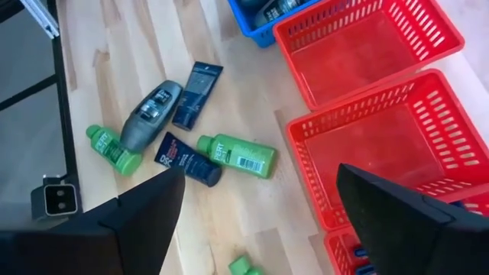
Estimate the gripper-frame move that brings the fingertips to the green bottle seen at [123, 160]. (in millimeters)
left: 177 mm, down: 93 mm and forward: 213 mm

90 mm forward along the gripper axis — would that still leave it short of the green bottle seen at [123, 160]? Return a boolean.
true

